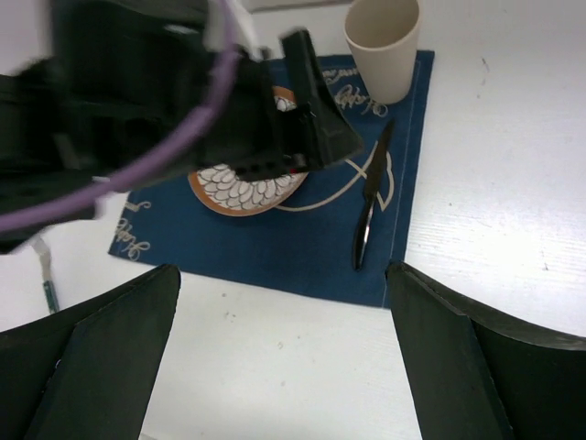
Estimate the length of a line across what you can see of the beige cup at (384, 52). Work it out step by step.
True span ~ 7.6 cm
Endpoints: (351, 52), (416, 52)
Apparent span = 416 - 351 = 65 px
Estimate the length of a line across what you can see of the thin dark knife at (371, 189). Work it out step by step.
True span ~ 20.3 cm
Endpoints: (353, 265), (387, 123)
Apparent span = sqrt((387 - 353)**2 + (265 - 123)**2) = 146 px
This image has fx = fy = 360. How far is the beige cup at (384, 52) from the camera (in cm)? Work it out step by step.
Depth = focal length * true span / apparent span = 360 * 7.6 / 65 = 42.1 cm
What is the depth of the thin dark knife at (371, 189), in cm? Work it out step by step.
Depth = focal length * true span / apparent span = 360 * 20.3 / 146 = 50.1 cm
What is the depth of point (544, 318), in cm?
38.3
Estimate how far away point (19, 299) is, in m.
0.631
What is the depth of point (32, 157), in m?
0.164
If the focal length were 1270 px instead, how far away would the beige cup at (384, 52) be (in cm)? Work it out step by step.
Depth = focal length * true span / apparent span = 1270 * 7.6 / 65 = 148.5 cm
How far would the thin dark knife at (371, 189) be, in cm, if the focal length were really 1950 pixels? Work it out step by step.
Depth = focal length * true span / apparent span = 1950 * 20.3 / 146 = 271.1 cm
